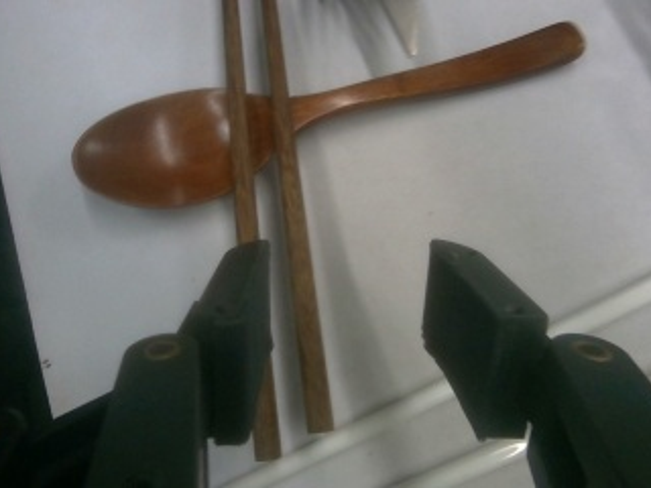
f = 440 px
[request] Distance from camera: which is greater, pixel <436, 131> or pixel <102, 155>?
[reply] It would be pixel <436, 131>.
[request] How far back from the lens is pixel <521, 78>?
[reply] About 168 mm.
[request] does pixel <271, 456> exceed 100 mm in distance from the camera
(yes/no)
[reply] Yes.
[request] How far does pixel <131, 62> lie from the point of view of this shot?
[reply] It's 163 mm away.
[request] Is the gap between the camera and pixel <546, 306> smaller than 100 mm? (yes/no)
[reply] No.
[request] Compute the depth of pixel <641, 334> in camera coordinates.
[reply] 150 mm, roughly.
